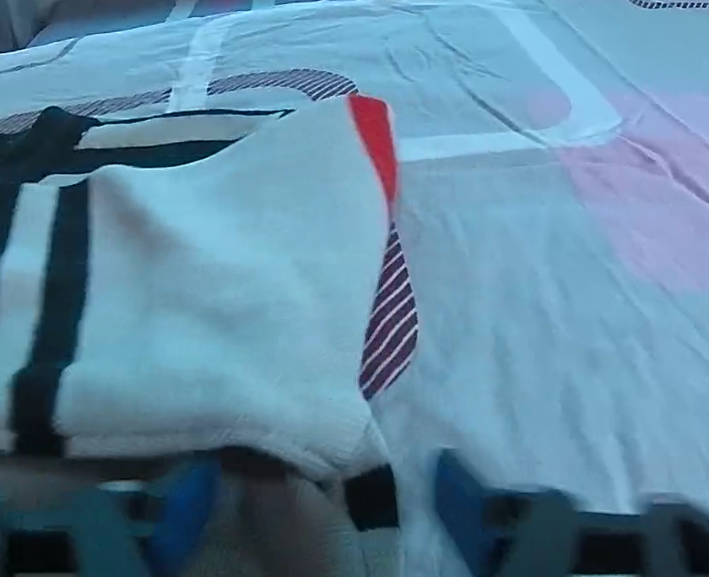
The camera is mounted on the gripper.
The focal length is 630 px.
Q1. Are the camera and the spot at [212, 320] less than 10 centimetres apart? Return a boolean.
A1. False

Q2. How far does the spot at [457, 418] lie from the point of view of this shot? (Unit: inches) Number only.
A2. 7.4

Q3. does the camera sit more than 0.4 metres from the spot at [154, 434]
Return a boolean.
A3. False

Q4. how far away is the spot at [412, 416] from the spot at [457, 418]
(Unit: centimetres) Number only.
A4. 1.4

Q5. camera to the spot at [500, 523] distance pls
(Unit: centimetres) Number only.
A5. 9.3

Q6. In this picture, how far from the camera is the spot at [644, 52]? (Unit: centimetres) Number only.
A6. 38.3

